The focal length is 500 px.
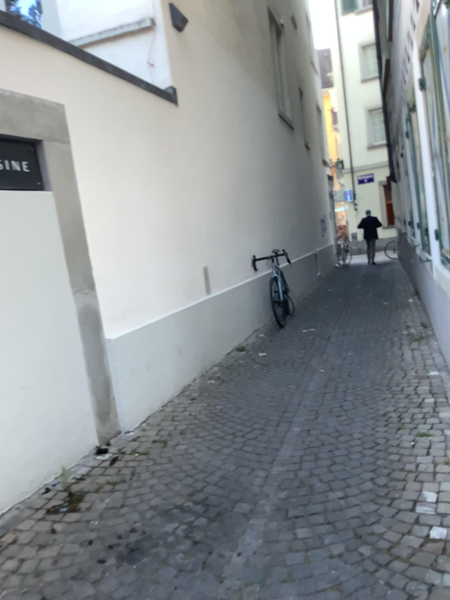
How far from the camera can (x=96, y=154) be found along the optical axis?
334 centimetres

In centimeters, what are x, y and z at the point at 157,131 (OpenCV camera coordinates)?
(-57, -139, 426)

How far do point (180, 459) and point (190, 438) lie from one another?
0.30 metres

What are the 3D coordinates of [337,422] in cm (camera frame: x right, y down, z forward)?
(72, 81, 314)

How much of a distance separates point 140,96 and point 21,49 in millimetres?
1371

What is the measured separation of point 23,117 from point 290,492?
2.42 meters

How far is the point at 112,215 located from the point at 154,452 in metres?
1.62

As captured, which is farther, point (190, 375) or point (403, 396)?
point (190, 375)

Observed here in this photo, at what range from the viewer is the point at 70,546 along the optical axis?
6.90 ft

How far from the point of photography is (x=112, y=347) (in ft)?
10.8

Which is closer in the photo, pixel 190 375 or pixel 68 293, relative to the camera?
pixel 68 293

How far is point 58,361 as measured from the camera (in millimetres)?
2861

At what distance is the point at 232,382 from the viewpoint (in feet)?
14.0

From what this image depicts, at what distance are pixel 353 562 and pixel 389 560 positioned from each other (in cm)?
12

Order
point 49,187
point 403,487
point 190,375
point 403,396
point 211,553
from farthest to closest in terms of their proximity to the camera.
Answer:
point 190,375 > point 403,396 > point 49,187 > point 403,487 > point 211,553

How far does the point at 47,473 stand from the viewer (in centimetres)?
268

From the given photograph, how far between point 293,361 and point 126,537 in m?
2.88

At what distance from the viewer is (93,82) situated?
338 cm

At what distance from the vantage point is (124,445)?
309cm

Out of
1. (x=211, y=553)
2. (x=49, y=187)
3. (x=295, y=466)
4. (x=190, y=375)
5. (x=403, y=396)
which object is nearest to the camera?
(x=211, y=553)

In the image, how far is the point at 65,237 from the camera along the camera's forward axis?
9.77 ft

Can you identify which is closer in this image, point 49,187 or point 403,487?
point 403,487

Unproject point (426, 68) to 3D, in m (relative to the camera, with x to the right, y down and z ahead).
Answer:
(1.28, -1.42, 3.12)
